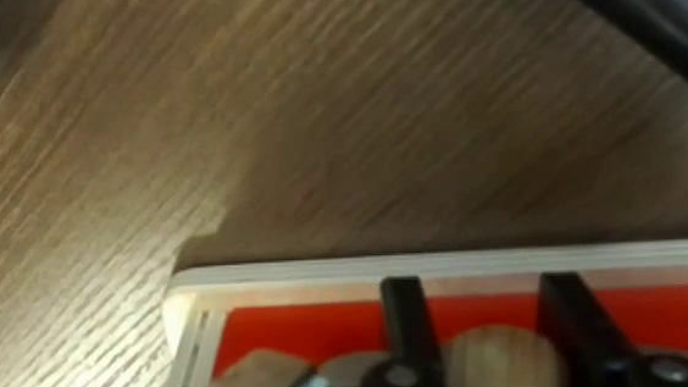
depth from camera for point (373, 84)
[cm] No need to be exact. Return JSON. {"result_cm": 19}
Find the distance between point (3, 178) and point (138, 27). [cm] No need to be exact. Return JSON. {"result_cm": 5}
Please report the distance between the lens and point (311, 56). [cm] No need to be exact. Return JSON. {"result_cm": 19}
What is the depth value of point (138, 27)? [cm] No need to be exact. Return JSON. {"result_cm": 19}
